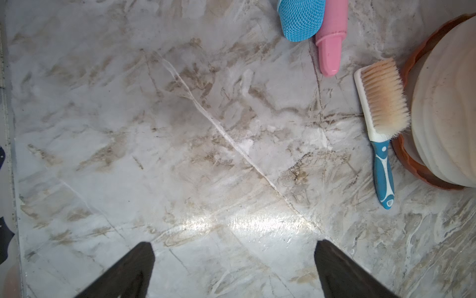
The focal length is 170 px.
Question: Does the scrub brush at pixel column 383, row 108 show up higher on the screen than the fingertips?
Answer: yes

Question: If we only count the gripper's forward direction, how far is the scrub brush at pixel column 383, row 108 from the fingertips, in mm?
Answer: 149 mm

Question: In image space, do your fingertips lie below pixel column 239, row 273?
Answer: no

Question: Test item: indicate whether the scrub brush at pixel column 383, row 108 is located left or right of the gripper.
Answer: right

